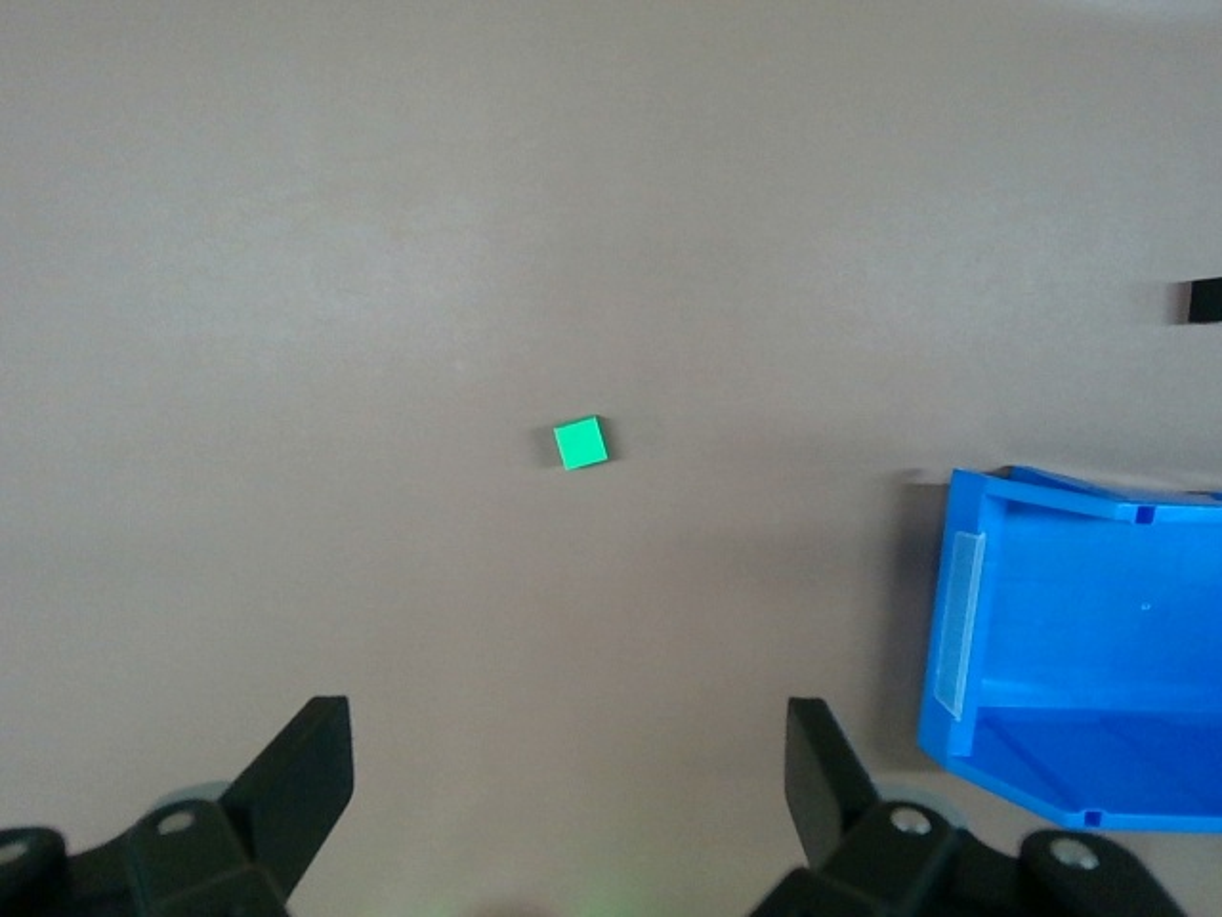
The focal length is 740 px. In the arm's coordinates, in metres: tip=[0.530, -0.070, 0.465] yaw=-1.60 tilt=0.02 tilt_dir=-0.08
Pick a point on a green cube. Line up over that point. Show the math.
Green cube: pixel (581, 444)
Spot straight below the gripper: (605, 503)
Gap right in the picture ≈ -0.018 m
Gap up in the picture ≈ 0.052 m
Picture right, in the arm's axes = (cos(yaw), sin(yaw)) = (cos(-1.60), sin(-1.60)) = (-0.029, -1.000)
Picture up, in the arm's axes = (-sin(yaw), cos(yaw)) = (1.000, -0.029)
Move = gap right * picture right + gap up * picture up = -0.018 * (-0.029, -1.000) + 0.052 * (1.000, -0.029) = (0.053, 0.016) m
Goal = tip + move = (0.530, -0.070) + (0.053, 0.016) = (0.583, -0.054) m
Length of the move = sqrt(0.053^2 + 0.016^2) = 0.055 m
Lined up to begin with (within 0.02 m)? 0.055 >= 0.02, so no
